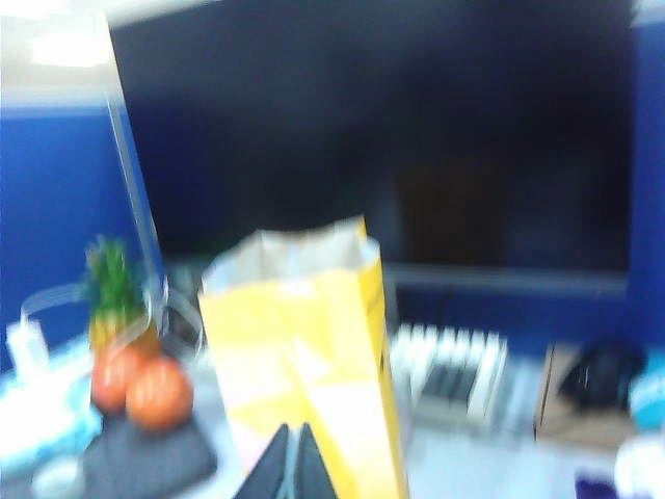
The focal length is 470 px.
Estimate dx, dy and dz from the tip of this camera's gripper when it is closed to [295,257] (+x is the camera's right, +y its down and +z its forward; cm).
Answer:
(-2.7, -2.9, 30.3)

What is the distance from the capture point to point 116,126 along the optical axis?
0.917 m

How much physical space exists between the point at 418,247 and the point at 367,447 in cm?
29.7

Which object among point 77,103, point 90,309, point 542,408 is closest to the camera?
point 542,408

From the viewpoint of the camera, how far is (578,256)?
48.0 cm

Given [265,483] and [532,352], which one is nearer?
[265,483]

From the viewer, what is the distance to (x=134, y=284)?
2.415 ft

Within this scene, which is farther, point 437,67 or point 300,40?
point 300,40

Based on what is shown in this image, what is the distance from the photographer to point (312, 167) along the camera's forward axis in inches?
22.67

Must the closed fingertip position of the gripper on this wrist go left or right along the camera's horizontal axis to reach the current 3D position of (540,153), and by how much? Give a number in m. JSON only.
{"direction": "right", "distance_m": 0.207}

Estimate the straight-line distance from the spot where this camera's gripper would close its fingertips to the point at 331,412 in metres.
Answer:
0.200

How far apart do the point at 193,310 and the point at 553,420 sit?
538mm

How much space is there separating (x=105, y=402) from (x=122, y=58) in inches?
18.01

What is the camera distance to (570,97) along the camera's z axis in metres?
0.440

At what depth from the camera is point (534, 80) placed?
44.8 cm

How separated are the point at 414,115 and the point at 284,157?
0.172 meters

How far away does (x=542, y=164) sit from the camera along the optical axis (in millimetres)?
468

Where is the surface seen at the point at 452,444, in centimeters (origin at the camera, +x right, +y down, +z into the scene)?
(12.7, 21.9, 53.0)

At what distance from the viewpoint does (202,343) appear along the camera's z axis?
768 mm

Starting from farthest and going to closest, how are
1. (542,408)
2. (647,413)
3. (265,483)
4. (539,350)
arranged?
(539,350) → (542,408) → (647,413) → (265,483)

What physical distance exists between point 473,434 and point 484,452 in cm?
3.3

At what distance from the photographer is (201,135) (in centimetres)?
63.0

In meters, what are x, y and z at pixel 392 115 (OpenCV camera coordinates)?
(0.059, -0.144, 0.515)

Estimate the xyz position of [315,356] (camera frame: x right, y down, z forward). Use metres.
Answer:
(-0.014, 0.064, 0.279)

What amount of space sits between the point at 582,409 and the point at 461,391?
127 mm

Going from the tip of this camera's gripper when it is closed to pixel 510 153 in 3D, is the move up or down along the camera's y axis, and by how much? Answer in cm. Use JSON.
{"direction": "up", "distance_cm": 13.2}

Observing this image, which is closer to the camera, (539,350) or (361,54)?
(361,54)
